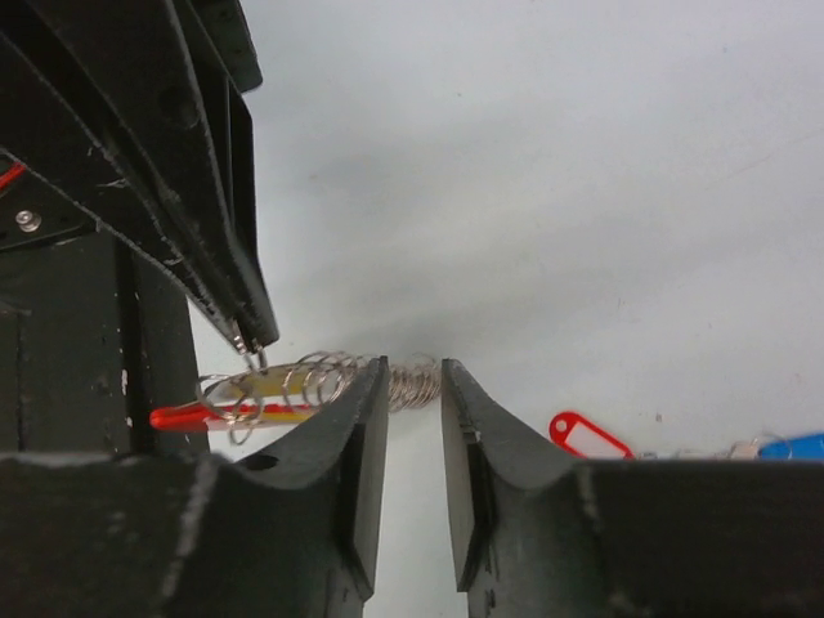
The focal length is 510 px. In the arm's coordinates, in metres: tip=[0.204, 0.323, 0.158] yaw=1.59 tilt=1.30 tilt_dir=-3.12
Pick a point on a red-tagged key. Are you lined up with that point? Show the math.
Red-tagged key: at (576, 434)
Going straight down, the gripper lands at: (421, 446)
Error right in the image ≈ 0.085 m
Error up in the image ≈ 0.005 m
Image right, in the arm's axes = (cos(yaw), sin(yaw)) = (cos(1.59), sin(1.59)) = (-0.019, 1.000)
Image up, in the arm's axes = (-sin(yaw), cos(yaw)) = (-1.000, -0.019)
Move = error right × image right + error up × image up = 0.085 × (-0.019, 1.000) + 0.005 × (-1.000, -0.019) = (-0.007, 0.085) m
Target = tip + move = (0.204, 0.323) + (-0.007, 0.085) = (0.197, 0.408) m
Distance to move = √((-0.007)² + 0.085²) = 0.085 m
Lined up (within 0.02 m)? 0.085 ≥ 0.02, so no
